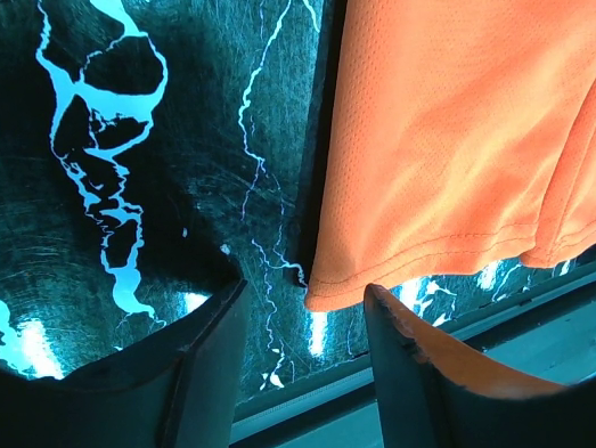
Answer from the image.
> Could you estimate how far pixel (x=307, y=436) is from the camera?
22.3 centimeters.
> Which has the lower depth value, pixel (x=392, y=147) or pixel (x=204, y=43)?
Pixel (x=204, y=43).
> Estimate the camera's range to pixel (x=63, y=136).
10.2 centimeters.
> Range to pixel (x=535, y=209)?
20.6 centimeters.
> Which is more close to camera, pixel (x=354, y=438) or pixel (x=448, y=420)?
Pixel (x=448, y=420).
